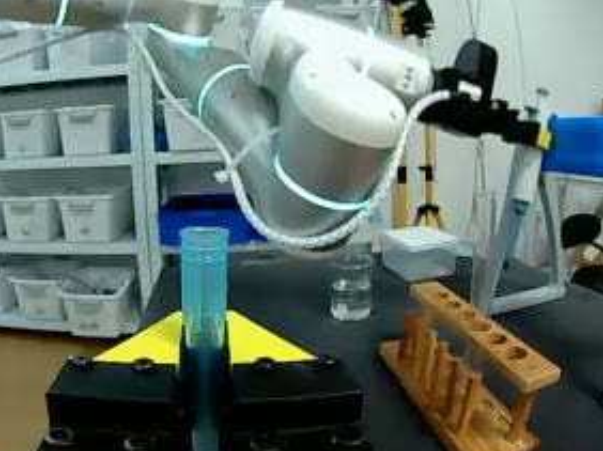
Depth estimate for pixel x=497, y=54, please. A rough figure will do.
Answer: around 0.47 meters
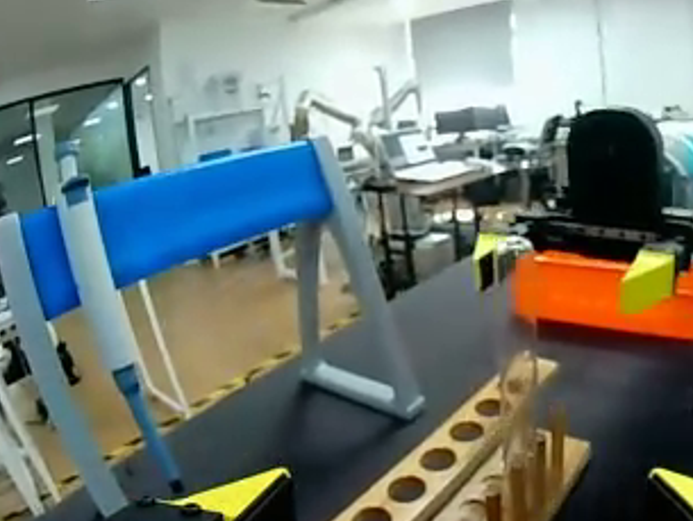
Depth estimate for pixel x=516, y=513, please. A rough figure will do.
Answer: around 0.26 meters
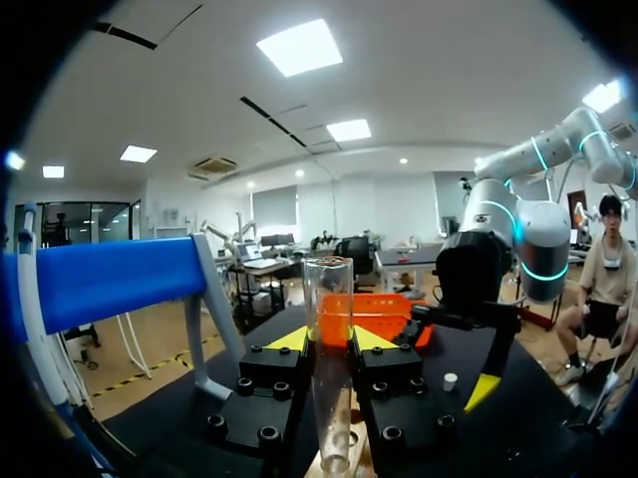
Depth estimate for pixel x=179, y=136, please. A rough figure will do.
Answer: around 2.16 meters
